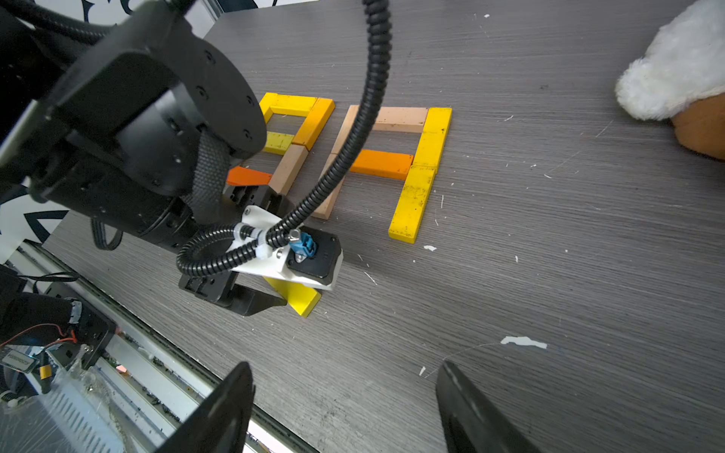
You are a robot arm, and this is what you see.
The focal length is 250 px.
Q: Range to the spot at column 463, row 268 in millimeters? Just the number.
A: 251
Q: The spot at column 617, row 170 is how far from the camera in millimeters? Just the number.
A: 243
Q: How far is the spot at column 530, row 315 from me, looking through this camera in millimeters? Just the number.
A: 219
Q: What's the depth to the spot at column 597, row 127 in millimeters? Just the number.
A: 265
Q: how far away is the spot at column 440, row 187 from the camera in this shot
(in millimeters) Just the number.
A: 295
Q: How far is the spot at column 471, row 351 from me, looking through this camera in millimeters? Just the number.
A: 223
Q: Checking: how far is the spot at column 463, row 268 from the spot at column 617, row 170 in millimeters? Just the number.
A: 172
